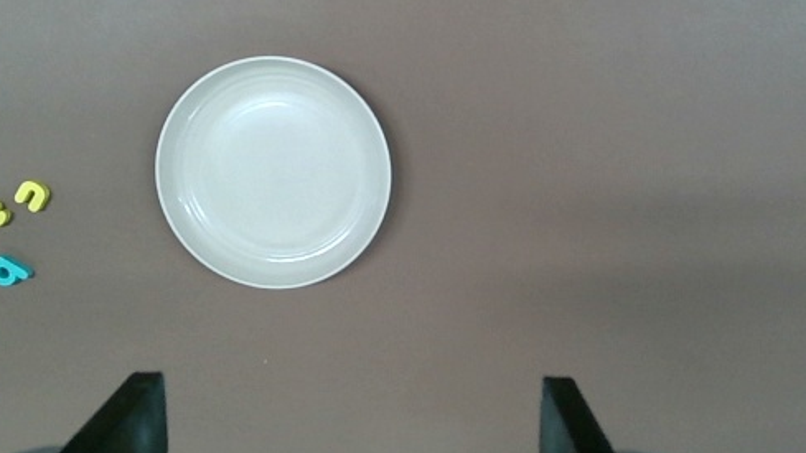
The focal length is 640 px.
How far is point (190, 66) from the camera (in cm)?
54.7
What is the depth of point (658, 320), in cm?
57.5
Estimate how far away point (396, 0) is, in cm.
53.6
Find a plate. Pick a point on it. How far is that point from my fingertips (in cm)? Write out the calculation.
Where the fingertips would meet: at (359, 391), depth ≈ 16.4 cm
Plate: at (271, 155), depth ≈ 55.3 cm
Forward = object depth - fingertip depth = 55.3 - 16.4 = 38.9 cm
Right of the fingertips ≈ -10.2 cm
Down from the fingertips ≈ -6.3 cm
Distance = sqrt(forward^2 + right^2 + down^2) = sqrt(38.9^2 + (-10.2)^2 + (-6.3)^2) = 40.7 cm
